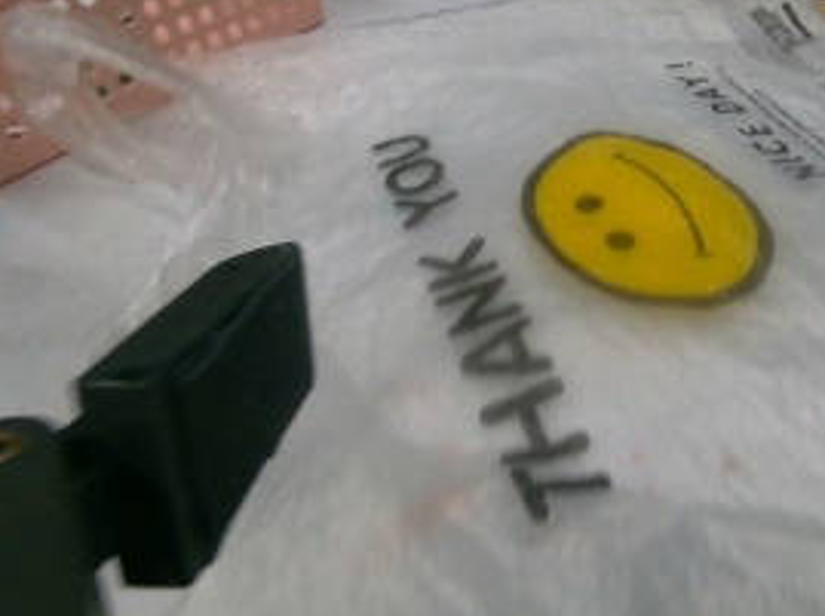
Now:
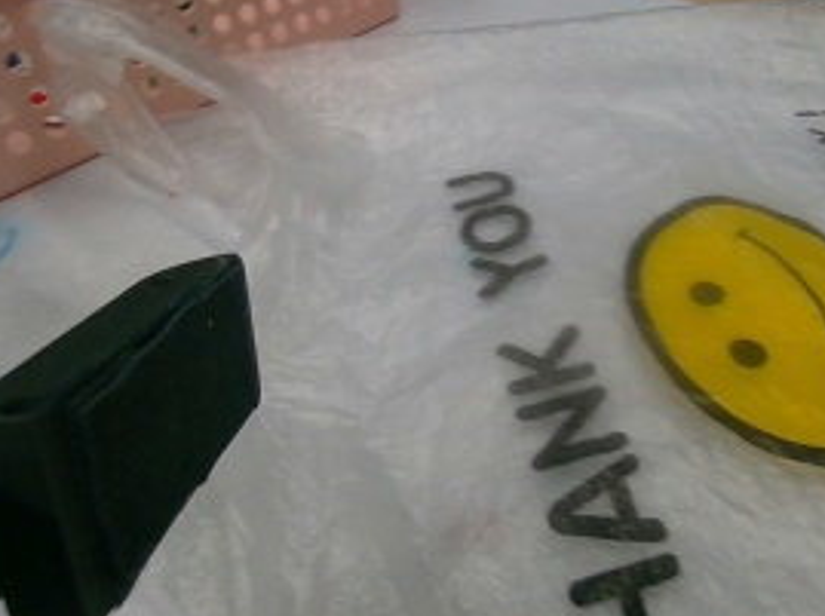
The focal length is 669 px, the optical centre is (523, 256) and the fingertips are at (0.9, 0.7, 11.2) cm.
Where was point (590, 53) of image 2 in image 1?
[489, 33]
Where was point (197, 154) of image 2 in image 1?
[151, 146]
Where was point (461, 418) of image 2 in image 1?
[391, 311]
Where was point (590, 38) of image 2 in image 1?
[488, 20]
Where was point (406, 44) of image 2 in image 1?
[329, 38]
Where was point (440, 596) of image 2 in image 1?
[379, 432]
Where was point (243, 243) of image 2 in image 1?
[198, 206]
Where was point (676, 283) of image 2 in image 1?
[564, 198]
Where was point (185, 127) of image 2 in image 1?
[137, 124]
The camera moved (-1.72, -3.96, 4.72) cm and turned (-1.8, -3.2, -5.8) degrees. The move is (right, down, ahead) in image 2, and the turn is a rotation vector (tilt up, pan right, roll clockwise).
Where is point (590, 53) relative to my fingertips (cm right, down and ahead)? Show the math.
Match in image 1: (489, 33)
Lens distortion: small
Corrected for the turn = (489, 33) rotated by (1.8, 3.2, 5.8) degrees = (550, 9)
Disparity in y = 9 - 53 = -44 px
Pixels from centre = 9 - 256 = -247 px
Depth = (focal length · move down - pixels from centre · move ahead) / disparity = (669 · (-3.96) - (-247) · 4.72) / (-44) = (-2649.24 - (-1165.84)) / (-44) = -1483.4 / (-44) = 33.7 cm
Right of the camera = (x - centre x) · depth / focal length = (590 - 523) · 33.7 / 669 = 3.4 cm
Down from the camera = (y - centre y) · depth / focal length = (53 - 256) · 33.7 / 669 = -10.2 cm
From the fingertips = (right, down, depth) - fingertips = (3.4, -10.2, 33.7) - (0.9, 0.7, 11.2) = (2.5, -10.9, 22.5) cm
Between the fingers? no
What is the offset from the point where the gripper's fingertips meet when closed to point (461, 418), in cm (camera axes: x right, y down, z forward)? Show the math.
Match in image 1: (391, 311)
Lens distortion: small
Corrected for the turn = (391, 311) rotated by (1.8, 3.2, 5.8) degrees = (426, 278)
Disparity in y = 278 - 418 = -140 px
Pixels from centre = 278 - 256 = 22 px
Depth = (focal length · move down - pixels from centre · move ahead) / disparity = (669 · (-3.96) - 22 · 4.72) / (-140) = (-2649.24 - 103.84) / (-140) = -2753.08 / (-140) = 19.7 cm
Right of the camera = (x - centre x) · depth / focal length = (461 - 523) · 19.7 / 669 = -1.8 cm
Down from the camera = (y - centre y) · depth / focal length = (418 - 256) · 19.7 / 669 = 4.8 cm
From the fingertips = (right, down, depth) - fingertips = (-1.8, 4.8, 19.7) - (0.9, 0.7, 11.2) = (-2.7, 4.1, 8.5) cm
Between the fingers? no
